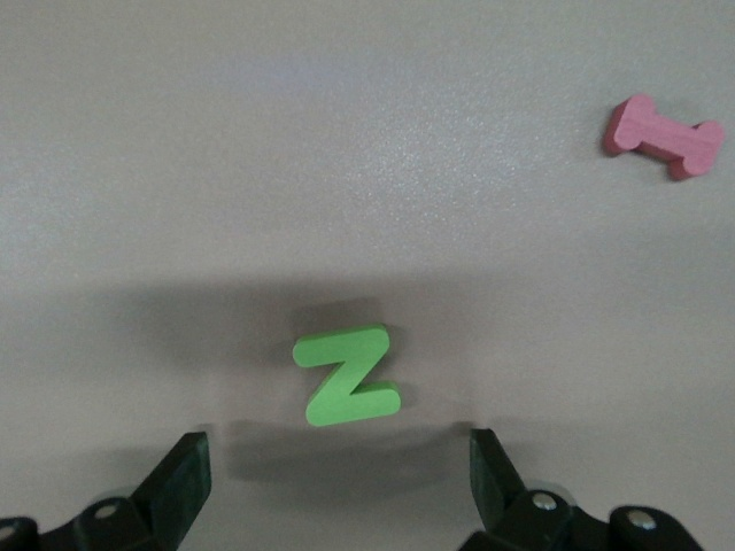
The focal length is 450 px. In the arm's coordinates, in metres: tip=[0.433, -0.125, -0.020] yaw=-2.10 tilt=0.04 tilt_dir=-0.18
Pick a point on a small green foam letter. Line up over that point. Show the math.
Small green foam letter: at (340, 401)
Where the gripper would land: (340, 439)
Offset right in the image ≈ 0.002 m
Offset up in the image ≈ 0.022 m
Image right, in the arm's axes = (cos(yaw), sin(yaw)) = (cos(-2.10), sin(-2.10)) = (-0.505, -0.863)
Image up, in the arm's axes = (-sin(yaw), cos(yaw)) = (0.863, -0.505)
Move = offset right × image right + offset up × image up = 0.002 × (-0.505, -0.863) + 0.022 × (0.863, -0.505) = (0.018, -0.013) m
New position = tip + move = (0.433, -0.125) + (0.018, -0.013) = (0.451, -0.138) m
Distance to move = √(0.018² + (-0.013)²) = 0.022 m
Lined up already (within 0.02 m)? 0.022 ≥ 0.02, so no
